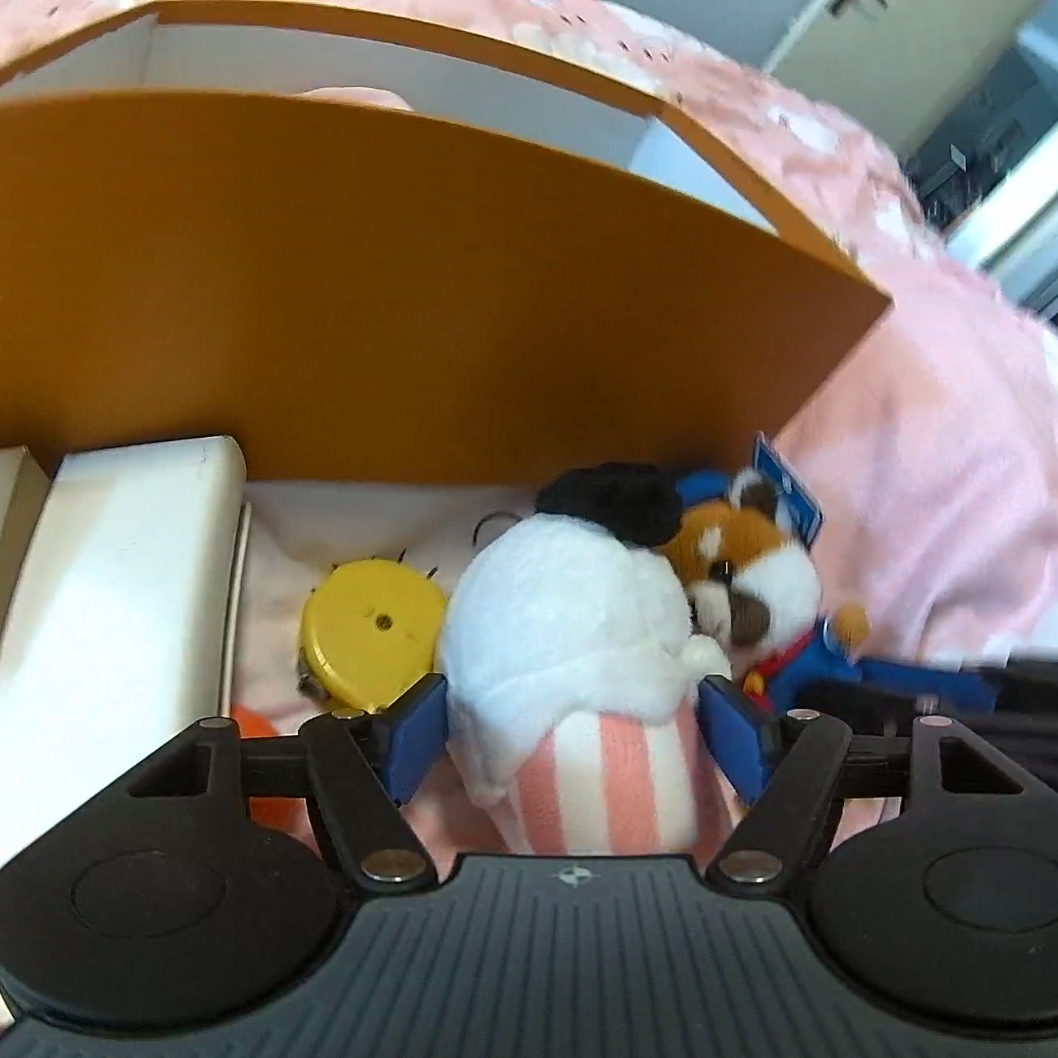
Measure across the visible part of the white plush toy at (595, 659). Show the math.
Actual size ~ 7.6 cm
Edge pixels: (438, 658), (727, 661)
Size in the image = sqrt((727 - 438)**2 + (661 - 658)**2) = 289 px
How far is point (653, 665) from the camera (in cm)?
13.9
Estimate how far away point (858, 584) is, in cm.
24.9
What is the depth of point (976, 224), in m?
2.52
